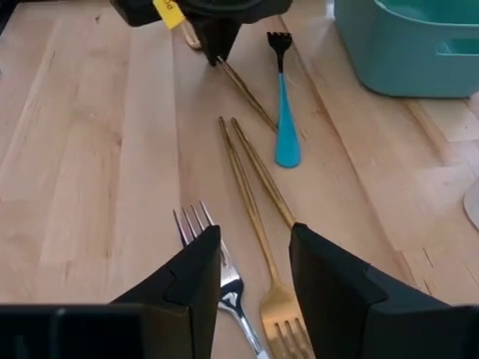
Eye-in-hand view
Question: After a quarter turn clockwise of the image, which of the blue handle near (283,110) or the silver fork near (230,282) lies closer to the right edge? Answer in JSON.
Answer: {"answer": "the blue handle"}

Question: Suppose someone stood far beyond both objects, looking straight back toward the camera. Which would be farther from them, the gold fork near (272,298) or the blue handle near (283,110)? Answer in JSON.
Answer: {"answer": "the gold fork"}

